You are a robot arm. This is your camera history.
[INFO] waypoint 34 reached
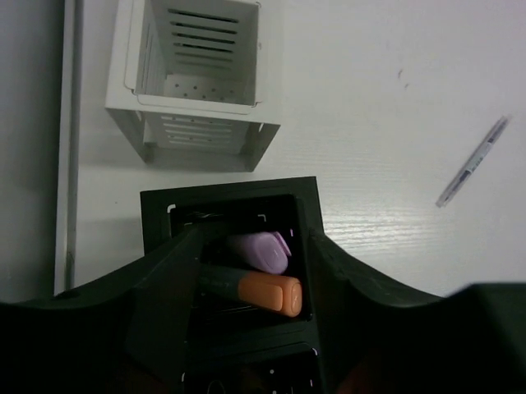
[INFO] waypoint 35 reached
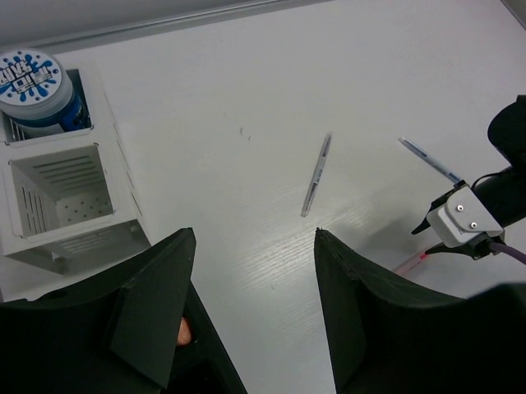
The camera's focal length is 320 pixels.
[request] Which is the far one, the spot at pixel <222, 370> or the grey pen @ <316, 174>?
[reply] the grey pen @ <316, 174>
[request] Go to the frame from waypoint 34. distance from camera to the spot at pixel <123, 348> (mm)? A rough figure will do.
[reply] about 75 mm
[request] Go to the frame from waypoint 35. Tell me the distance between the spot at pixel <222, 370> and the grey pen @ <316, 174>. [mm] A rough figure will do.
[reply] about 311 mm
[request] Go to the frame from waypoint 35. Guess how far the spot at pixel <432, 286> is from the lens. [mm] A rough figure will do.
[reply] about 469 mm
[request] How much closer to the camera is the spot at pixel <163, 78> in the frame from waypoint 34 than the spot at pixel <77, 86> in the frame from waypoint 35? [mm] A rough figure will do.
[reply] 46 mm
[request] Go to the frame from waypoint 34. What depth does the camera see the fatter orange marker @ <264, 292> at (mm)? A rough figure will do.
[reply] about 193 mm
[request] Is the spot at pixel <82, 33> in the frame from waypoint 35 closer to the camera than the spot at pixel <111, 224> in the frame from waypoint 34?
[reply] no
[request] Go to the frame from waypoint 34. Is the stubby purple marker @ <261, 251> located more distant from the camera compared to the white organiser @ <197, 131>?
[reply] no
